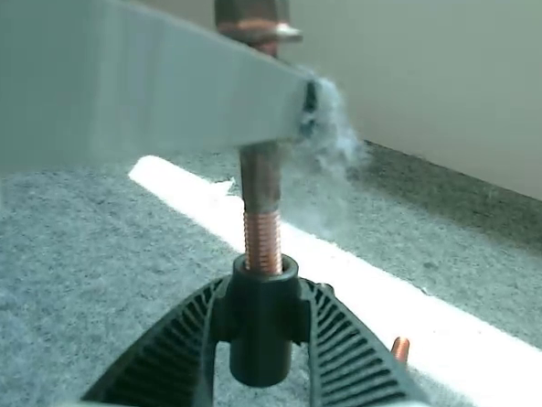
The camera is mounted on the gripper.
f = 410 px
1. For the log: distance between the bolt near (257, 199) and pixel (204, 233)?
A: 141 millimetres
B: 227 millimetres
B
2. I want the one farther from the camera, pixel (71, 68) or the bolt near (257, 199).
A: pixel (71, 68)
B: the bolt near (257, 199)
B
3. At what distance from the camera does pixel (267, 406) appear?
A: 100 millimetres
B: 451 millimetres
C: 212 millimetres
C
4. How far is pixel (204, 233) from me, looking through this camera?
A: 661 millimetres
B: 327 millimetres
B
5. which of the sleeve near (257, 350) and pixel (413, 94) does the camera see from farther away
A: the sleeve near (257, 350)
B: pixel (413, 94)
B
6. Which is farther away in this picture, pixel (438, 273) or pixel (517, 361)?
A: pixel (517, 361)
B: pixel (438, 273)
B
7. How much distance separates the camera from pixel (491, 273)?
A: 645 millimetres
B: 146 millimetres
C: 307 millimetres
C
